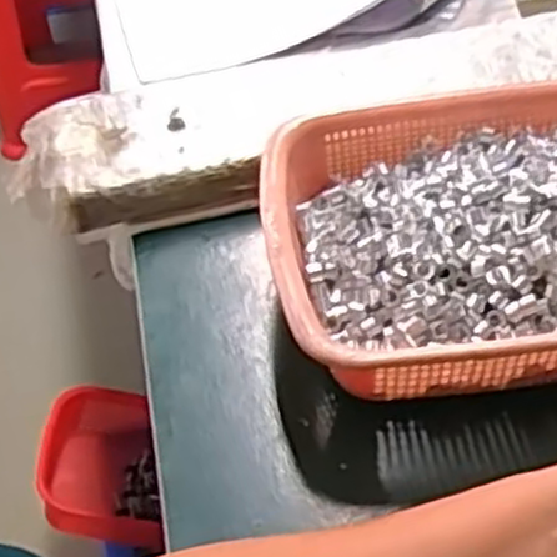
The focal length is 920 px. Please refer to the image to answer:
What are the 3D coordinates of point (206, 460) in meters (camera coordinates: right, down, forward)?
(-0.040, 0.103, 0.521)

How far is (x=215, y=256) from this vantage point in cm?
62.5

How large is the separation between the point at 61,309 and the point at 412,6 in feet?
3.26

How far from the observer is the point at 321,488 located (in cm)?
52.2

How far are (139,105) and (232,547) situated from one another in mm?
365

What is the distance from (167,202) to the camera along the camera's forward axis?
25.15 inches

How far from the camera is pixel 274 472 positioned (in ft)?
1.67

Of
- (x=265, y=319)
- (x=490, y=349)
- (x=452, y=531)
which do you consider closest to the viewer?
(x=452, y=531)

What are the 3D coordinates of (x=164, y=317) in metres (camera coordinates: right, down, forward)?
(-0.073, 0.025, 0.592)

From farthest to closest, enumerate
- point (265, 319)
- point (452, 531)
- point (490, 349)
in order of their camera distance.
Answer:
1. point (265, 319)
2. point (490, 349)
3. point (452, 531)

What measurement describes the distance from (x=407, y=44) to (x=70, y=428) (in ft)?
2.41

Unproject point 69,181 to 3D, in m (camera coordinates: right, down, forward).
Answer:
(-0.139, -0.065, 0.622)

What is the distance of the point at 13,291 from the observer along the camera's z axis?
1617 millimetres

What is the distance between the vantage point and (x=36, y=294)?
5.279 ft

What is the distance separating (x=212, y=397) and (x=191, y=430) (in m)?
0.02

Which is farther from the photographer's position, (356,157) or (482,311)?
(356,157)

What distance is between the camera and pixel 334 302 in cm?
55.4

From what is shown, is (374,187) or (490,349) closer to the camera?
(490,349)

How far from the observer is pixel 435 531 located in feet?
1.32

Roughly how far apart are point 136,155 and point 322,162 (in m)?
0.13

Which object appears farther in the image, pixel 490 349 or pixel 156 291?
pixel 156 291

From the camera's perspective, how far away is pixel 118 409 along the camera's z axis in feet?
4.05

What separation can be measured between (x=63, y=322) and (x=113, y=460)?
1.460 ft
